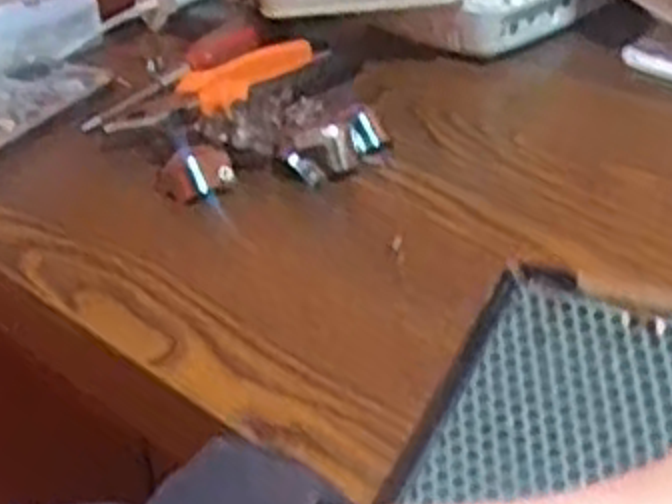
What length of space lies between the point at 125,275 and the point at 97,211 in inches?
2.01

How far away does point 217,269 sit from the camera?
0.465 meters

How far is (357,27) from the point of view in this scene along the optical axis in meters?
0.686

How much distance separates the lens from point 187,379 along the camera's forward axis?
40.7cm

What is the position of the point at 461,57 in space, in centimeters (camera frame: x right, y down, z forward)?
(6.6, -10.3, 61.3)

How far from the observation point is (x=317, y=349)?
0.424 m

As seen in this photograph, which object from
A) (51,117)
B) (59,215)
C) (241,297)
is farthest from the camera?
(51,117)

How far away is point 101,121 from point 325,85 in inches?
4.61

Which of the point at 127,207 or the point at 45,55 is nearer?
the point at 127,207

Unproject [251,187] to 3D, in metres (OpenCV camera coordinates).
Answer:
(-0.038, -0.029, 0.513)

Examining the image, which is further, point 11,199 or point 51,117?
point 51,117

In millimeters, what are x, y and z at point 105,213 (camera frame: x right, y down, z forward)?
(-101, -17, 497)

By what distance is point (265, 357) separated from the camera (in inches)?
16.60

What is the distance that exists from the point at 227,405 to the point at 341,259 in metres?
0.097

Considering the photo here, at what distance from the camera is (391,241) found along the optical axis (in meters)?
0.477

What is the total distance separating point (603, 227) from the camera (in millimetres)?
483

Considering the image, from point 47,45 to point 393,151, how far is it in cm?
20.1

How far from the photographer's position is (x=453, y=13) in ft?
2.008

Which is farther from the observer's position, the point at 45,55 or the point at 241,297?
the point at 45,55

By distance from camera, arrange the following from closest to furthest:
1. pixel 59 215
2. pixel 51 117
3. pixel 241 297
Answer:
pixel 241 297 → pixel 59 215 → pixel 51 117

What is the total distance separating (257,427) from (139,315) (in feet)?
0.244

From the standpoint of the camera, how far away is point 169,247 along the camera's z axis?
18.85 inches

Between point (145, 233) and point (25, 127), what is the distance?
0.350 ft
